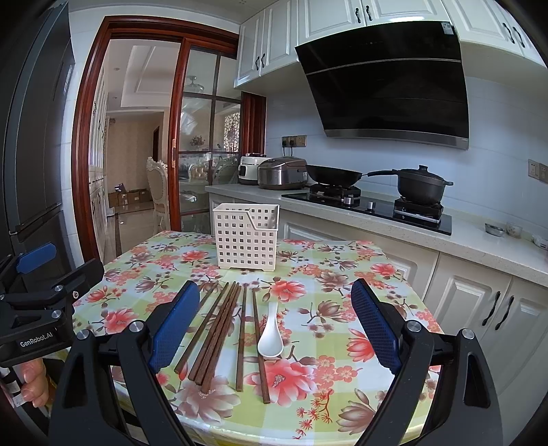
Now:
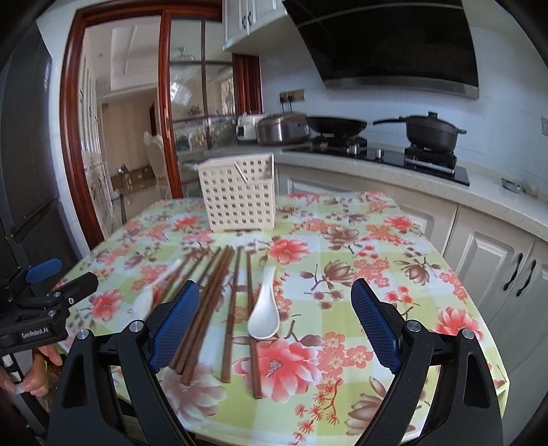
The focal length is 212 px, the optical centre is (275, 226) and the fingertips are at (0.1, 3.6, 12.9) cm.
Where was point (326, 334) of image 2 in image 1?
[320, 357]
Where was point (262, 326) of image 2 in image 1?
[269, 348]
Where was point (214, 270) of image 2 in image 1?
[224, 302]
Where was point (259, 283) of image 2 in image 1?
[264, 316]
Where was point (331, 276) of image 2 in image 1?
[323, 313]
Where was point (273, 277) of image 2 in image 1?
[276, 311]
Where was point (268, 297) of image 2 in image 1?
[273, 326]
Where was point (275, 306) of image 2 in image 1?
[279, 334]
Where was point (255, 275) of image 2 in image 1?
[260, 309]
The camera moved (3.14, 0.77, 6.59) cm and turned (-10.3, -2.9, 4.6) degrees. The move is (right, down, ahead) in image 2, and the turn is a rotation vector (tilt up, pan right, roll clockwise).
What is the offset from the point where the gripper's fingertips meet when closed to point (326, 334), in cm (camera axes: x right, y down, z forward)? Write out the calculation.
In image 1: (320, 357)
Lens distortion: too large to triangulate
Depth: about 21.3 cm
Right of the camera: about 5.8 cm
Down from the camera: about 12.2 cm
Offset = (right, down, depth) - fingertips = (5.8, 12.2, 21.3) - (0.1, 3.6, 12.9) = (5.7, 8.6, 8.4) cm
Would closing now pinch that exact spot? no
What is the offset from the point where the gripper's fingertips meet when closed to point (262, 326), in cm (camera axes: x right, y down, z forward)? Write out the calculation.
In image 1: (269, 348)
Lens distortion: too large to triangulate
Depth: about 21.6 cm
Right of the camera: about -1.4 cm
Down from the camera: about 11.0 cm
Offset = (right, down, depth) - fingertips = (-1.4, 11.0, 21.6) - (0.1, 3.6, 12.9) = (-1.5, 7.4, 8.7) cm
Would closing now pinch that exact spot? no
